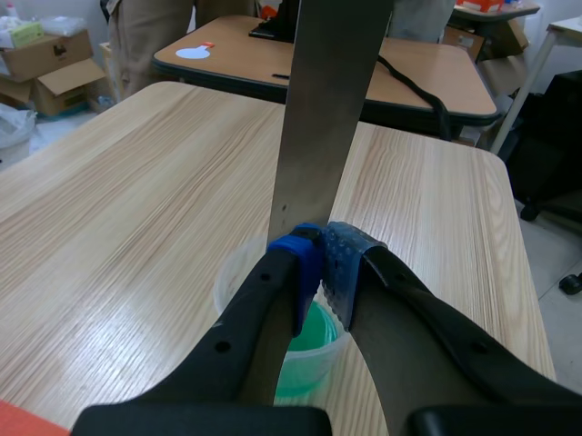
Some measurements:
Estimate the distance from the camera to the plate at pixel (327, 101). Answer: ~13.4 centimeters.
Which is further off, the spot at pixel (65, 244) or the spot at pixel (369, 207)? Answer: The spot at pixel (369, 207).
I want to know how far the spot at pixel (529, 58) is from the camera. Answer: ~194.3 centimeters.
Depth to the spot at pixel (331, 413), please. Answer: ~24.8 centimeters.
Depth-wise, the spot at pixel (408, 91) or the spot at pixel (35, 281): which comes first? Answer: The spot at pixel (35, 281).
